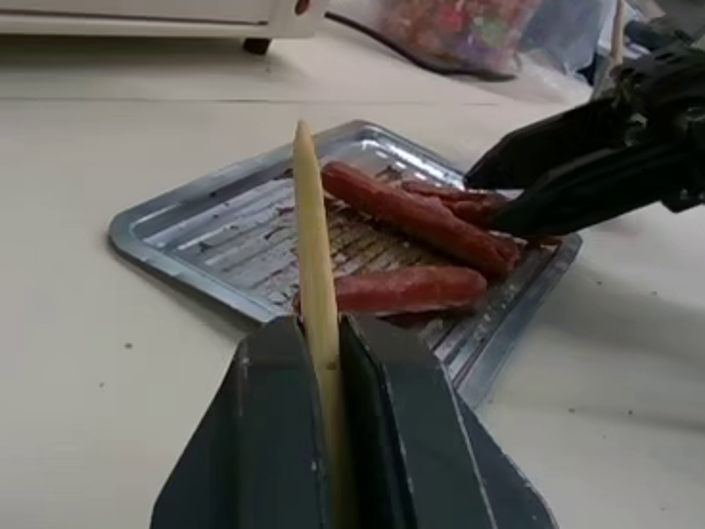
From the lens, the tray at pixel (211, 225) is about 29.5 centimetres away.
The tray at pixel (211, 225) and the spot at (619, 246) sit about 26.7 centimetres from each other.
Judging by eye, the spot at (520, 31) is 71.8 centimetres from the camera.
The estimated depth of the spot at (466, 478) from the camera is 6.6 centimetres.
